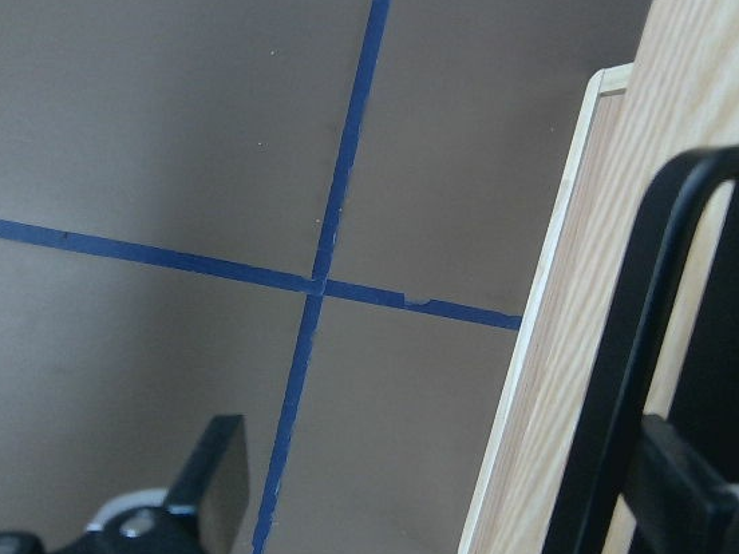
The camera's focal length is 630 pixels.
| distance from camera to pixel (234,351) (m) | 0.369 |
| depth at pixel (317,474) (m) | 0.395 |
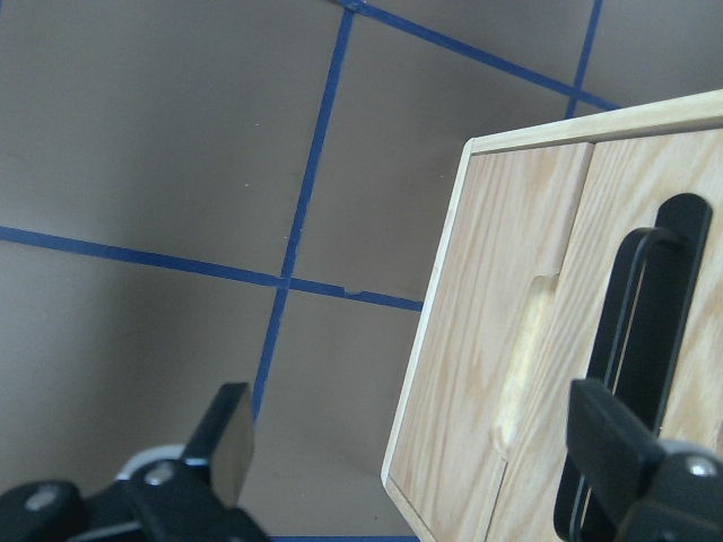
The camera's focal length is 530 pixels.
| distance from camera to pixel (519,111) (m) | 0.499 |
| depth at pixel (146,123) (m) | 0.397 |
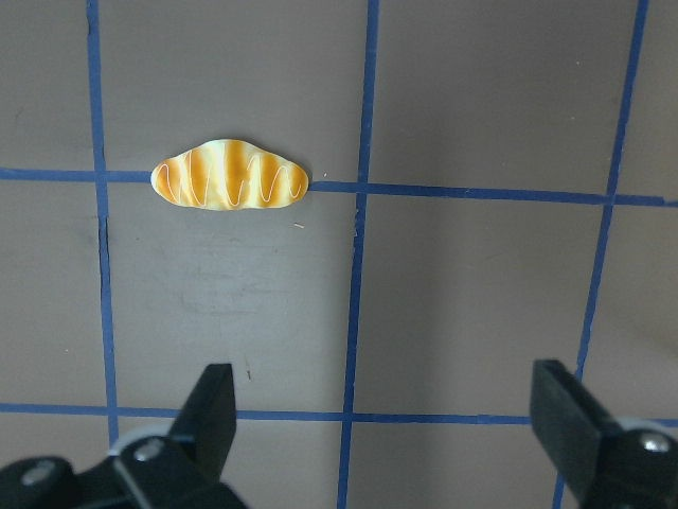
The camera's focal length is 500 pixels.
| distance from camera to pixel (137,452) (m) | 0.096 |
| depth at pixel (578,221) (m) | 0.482 |
